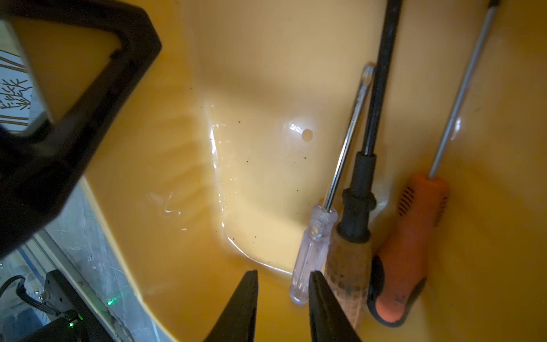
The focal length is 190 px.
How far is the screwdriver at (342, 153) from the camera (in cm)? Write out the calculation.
Physical size ~ 14.4 cm
Edges: (296, 303), (370, 65)
Size in pixels = sqrt((370 - 296)**2 + (303 - 65)**2) = 249 px
Distance = focal length * physical size / size in pixels = 190 * 14.4 / 249 = 11.0 cm
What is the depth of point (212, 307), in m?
0.130
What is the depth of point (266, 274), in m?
0.151
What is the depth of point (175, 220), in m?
0.120
